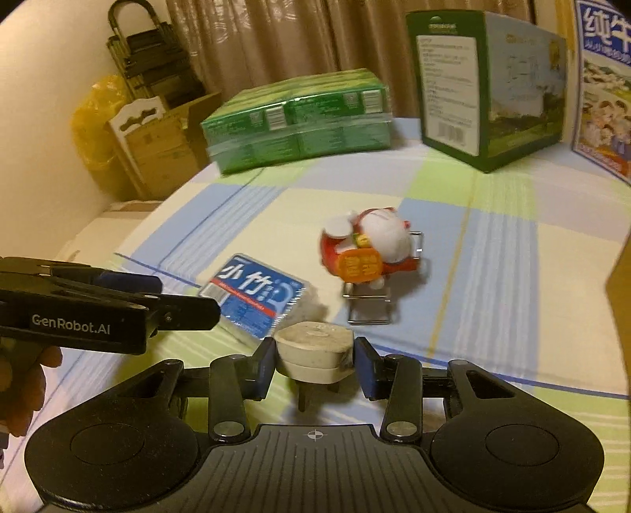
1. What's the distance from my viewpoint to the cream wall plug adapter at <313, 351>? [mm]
121
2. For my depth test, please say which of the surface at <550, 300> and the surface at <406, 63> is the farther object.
surface at <406, 63>
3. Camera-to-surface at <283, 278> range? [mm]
205
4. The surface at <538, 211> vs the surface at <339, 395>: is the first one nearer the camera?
No
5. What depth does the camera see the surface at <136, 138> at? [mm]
994
